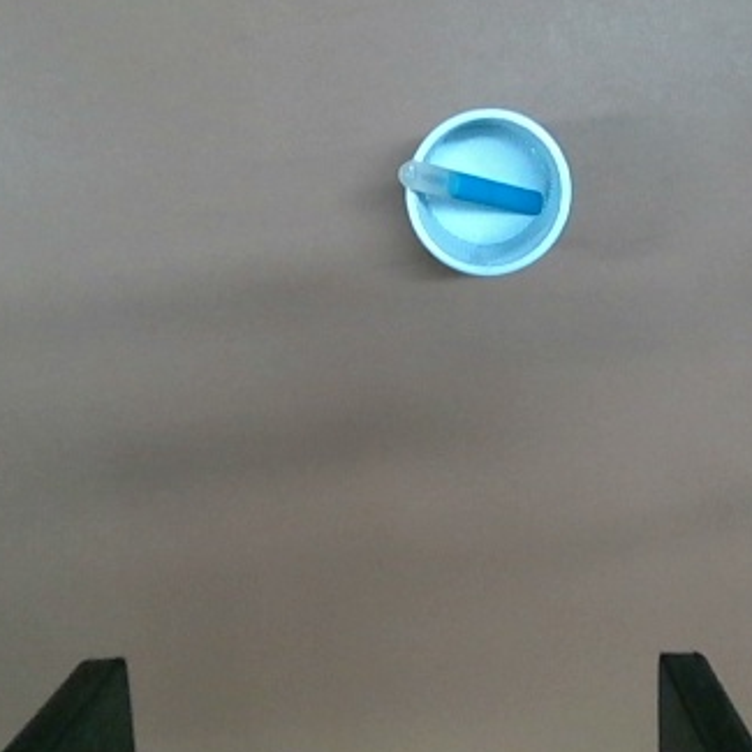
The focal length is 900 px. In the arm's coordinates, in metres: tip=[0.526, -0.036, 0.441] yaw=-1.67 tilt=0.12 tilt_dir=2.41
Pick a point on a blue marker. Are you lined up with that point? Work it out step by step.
Blue marker: at (491, 193)
Going straight down, the gripper lands at: (479, 292)
Error right in the picture ≈ 0.009 m
Error up in the picture ≈ 0.067 m
Picture right, in the arm's axes = (cos(yaw), sin(yaw)) = (cos(-1.67), sin(-1.67)) = (-0.099, -0.995)
Picture up, in the arm's axes = (-sin(yaw), cos(yaw)) = (0.995, -0.099)
Move = error right × picture right + error up × picture up = 0.009 × (-0.099, -0.995) + 0.067 × (0.995, -0.099) = (0.066, -0.016) m
Target = tip + move = (0.526, -0.036) + (0.066, -0.016) = (0.592, -0.052) m
Distance to move = √(0.066² + (-0.016)²) = 0.068 m
Lined up (within 0.02 m)? 0.068 ≥ 0.02, so no
